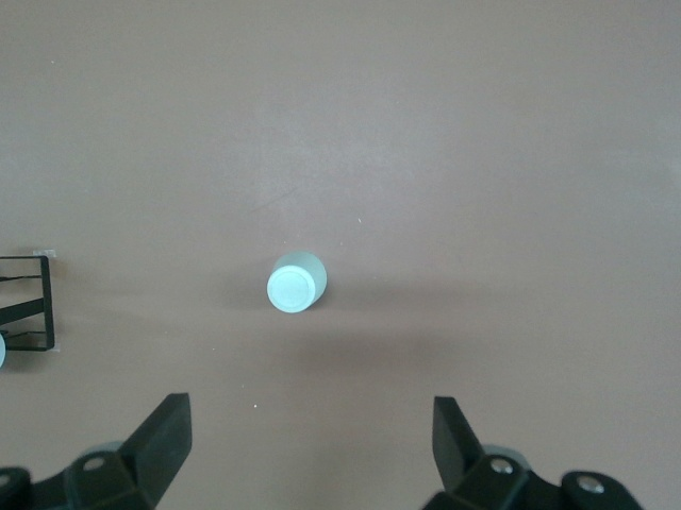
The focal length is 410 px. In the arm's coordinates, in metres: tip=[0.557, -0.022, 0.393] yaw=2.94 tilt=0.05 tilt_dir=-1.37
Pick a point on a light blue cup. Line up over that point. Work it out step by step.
Light blue cup: at (296, 284)
Spot straight below the gripper: (337, 279)
Offset right in the picture ≈ -0.046 m
Offset up in the picture ≈ 0.005 m
Picture right, in the arm's axes = (cos(yaw), sin(yaw)) = (cos(2.94), sin(2.94)) = (-0.980, 0.200)
Picture up, in the arm's axes = (-sin(yaw), cos(yaw)) = (-0.200, -0.980)
Move = offset right * picture right + offset up * picture up = -0.046 * (-0.980, 0.200) + 0.005 * (-0.200, -0.980) = (0.044, -0.014) m
New position = tip + move = (0.557, -0.022) + (0.044, -0.014) = (0.601, -0.036) m
Length of the move = sqrt(0.044^2 + (-0.014)^2) = 0.046 m
Lined up before the move (within 0.02 m)? 0.046 >= 0.02, so no
